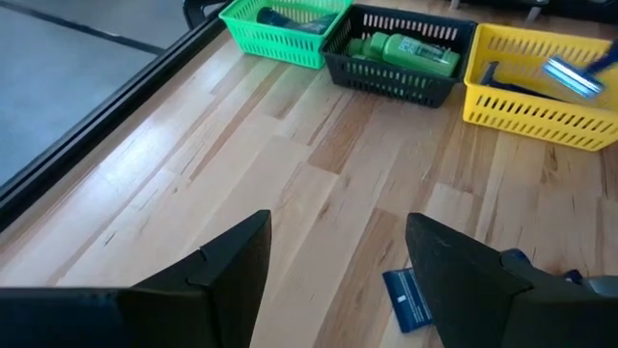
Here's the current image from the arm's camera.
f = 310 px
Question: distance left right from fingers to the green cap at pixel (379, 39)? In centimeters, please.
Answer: Right by 6.8 centimetres

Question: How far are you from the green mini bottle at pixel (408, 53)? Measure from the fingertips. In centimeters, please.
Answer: 30.1 centimetres

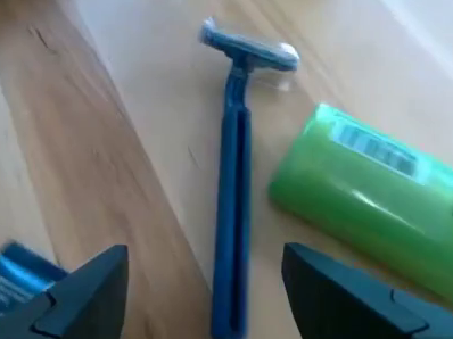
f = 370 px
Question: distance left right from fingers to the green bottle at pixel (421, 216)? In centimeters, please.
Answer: Right by 6.0 centimetres

